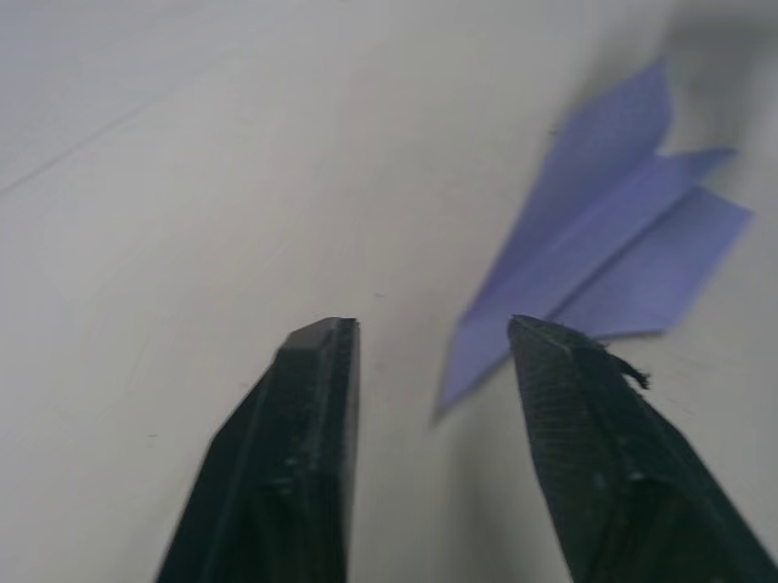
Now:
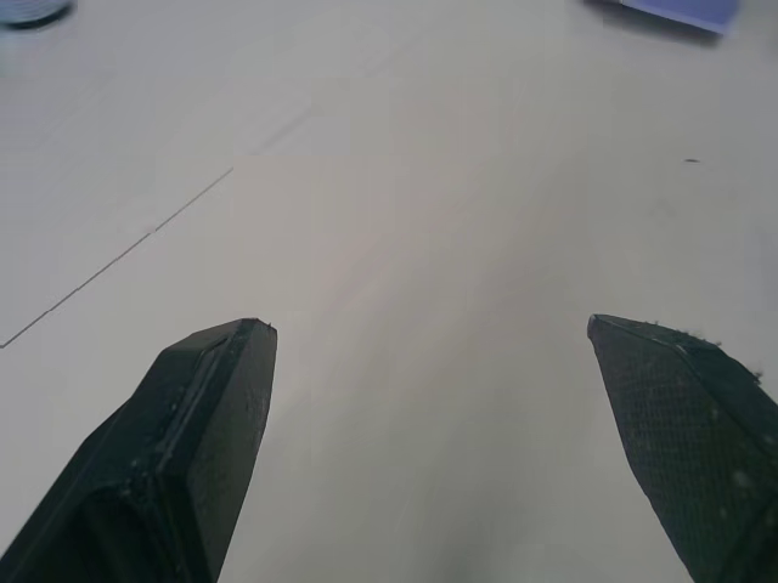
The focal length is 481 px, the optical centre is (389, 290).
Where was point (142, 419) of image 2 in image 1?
on the gripper
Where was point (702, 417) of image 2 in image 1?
on the gripper
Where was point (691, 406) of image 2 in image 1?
on the gripper
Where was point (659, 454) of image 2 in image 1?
on the gripper
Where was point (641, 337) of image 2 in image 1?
on the gripper
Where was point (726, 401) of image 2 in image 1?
on the gripper
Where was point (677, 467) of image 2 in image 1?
on the gripper
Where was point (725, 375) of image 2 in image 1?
on the gripper
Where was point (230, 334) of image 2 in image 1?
on the gripper
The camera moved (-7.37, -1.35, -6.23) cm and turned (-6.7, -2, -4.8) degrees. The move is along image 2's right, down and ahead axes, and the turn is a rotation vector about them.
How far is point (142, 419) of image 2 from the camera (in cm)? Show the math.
In image 1: it moves with the camera, so can't triangulate
Depth by eye: about 6.0 cm
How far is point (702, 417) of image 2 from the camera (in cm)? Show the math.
In image 1: it moves with the camera, so can't triangulate
Depth by eye: about 6.5 cm
